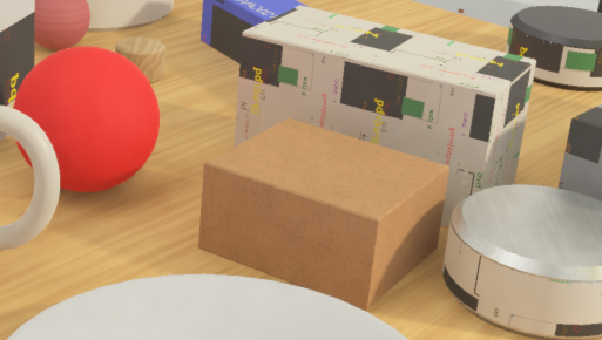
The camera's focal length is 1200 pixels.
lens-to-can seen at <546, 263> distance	47.9 centimeters
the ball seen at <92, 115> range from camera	53.8 centimeters
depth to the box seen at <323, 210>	49.5 centimeters
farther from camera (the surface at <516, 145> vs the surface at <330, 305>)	The surface at <516, 145>
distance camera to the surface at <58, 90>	53.9 centimeters
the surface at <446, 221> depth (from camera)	57.7 centimeters
